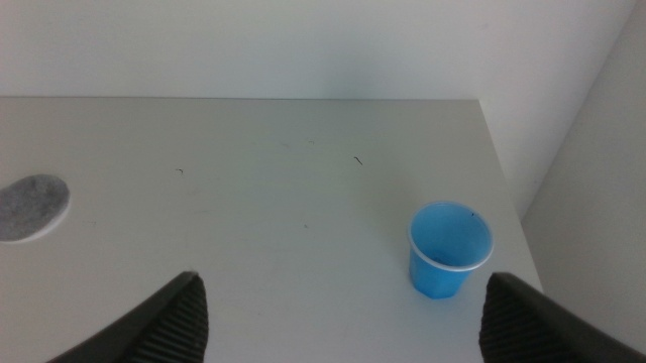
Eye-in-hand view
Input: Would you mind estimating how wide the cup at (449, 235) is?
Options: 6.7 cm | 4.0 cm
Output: 6.7 cm
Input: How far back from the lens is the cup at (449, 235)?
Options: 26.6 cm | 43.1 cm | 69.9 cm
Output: 43.1 cm
